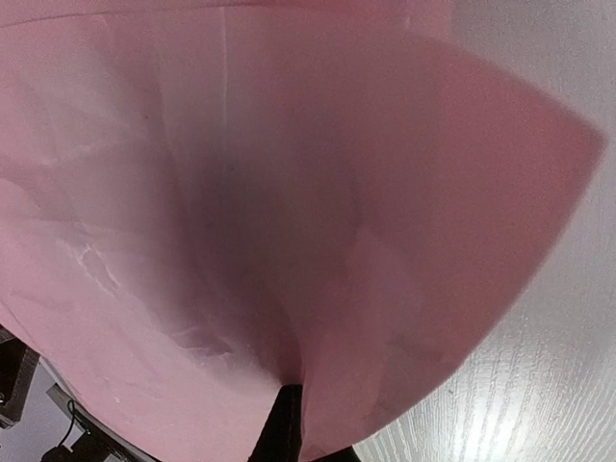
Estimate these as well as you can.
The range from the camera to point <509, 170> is 4.4 cm.
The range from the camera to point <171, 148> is 6.6 cm.
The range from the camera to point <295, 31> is 4.6 cm.
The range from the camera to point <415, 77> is 4.4 cm.
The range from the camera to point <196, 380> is 10.8 cm.
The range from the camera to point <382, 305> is 6.5 cm.
